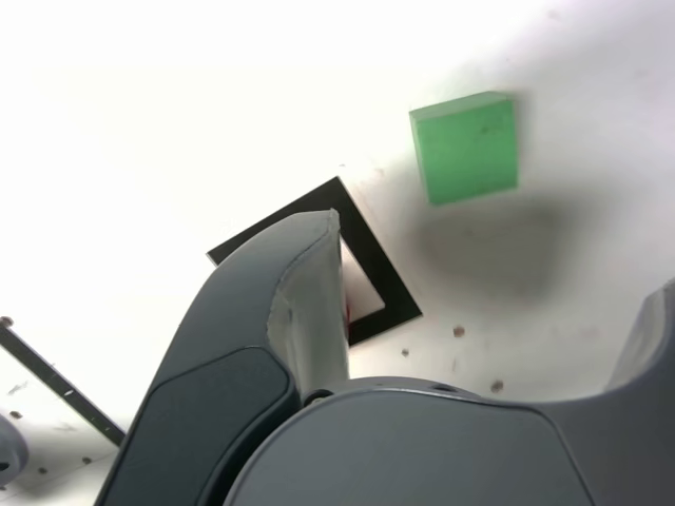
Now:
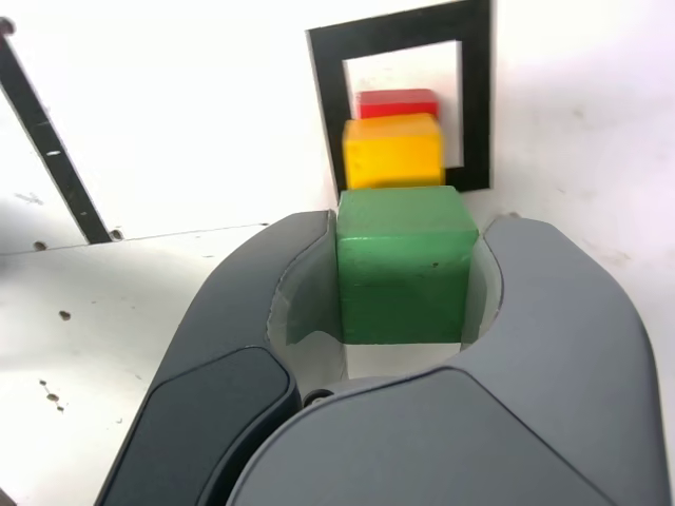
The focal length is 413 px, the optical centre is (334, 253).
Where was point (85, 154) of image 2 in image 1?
[91, 387]
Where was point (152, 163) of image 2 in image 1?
[140, 379]
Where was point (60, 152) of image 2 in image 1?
[73, 391]
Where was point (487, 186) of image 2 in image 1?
[419, 313]
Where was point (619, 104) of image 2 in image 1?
[503, 213]
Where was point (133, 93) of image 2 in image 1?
[104, 336]
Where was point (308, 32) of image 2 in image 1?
[207, 253]
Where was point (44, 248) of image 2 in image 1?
[89, 460]
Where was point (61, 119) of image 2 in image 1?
[64, 368]
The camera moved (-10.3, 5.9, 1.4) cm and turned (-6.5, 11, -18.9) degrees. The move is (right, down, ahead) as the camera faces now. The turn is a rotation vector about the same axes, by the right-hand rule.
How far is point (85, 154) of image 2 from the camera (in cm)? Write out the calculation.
Same point in image 1: (91, 387)
Lens distortion: small
With the camera's turn undone = (91, 387) rotated by (6.5, -11, 18.9) degrees = (-52, 244)
Parallax in x = -52 − 85 = -137 px
Pixels from centre = -52 − 334 = -386 px
Depth = (focal length × move right − pixels from centre × move ahead) / parallax = (413 × (-10.3) − (-386) × 1.4) / (-137) = (-4253.9 − (-540.4)) / (-137) = -3713.5 / (-137) = 27.1 cm
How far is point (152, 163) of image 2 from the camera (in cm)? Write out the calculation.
Same point in image 1: (140, 379)
Lens distortion: small
With the camera's turn undone = (140, 379) rotated by (6.5, -11, 18.9) degrees = (11, 253)
Parallax in x = 11 − 152 = -141 px
Pixels from centre = 11 − 334 = -323 px
Depth = (focal length × move right − pixels from centre × move ahead) / parallax = (413 × (-10.3) − (-323) × 1.4) / (-141) = (-4253.9 − (-452.2)) / (-141) = -3801.7 / (-141) = 27.0 cm
